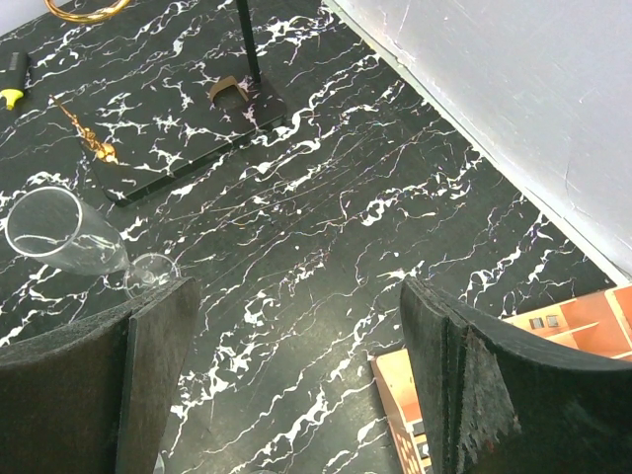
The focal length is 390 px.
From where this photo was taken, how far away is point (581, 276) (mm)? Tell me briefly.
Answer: Approximately 493 mm.
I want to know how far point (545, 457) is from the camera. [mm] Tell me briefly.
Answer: 65 mm, roughly.
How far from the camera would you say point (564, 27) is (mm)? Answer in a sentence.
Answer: The camera is 394 mm from point (564, 27).
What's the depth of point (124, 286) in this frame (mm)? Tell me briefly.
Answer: Roughly 471 mm from the viewpoint.
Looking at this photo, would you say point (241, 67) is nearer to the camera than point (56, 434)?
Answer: no
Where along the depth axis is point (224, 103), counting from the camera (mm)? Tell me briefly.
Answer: Roughly 537 mm.
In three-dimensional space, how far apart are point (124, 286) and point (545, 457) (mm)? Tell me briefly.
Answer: Best guess: 489 mm.
